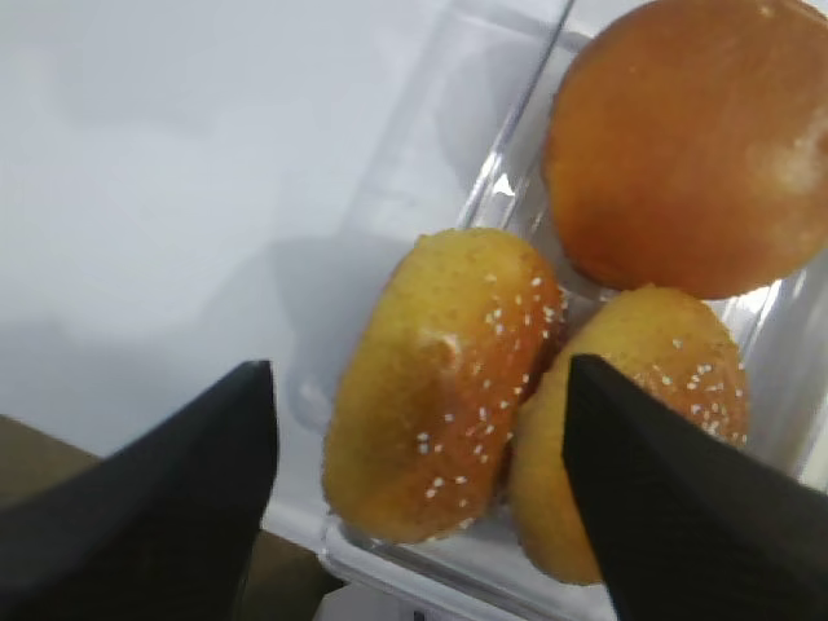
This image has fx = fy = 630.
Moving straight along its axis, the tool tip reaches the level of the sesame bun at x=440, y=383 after 1 in.
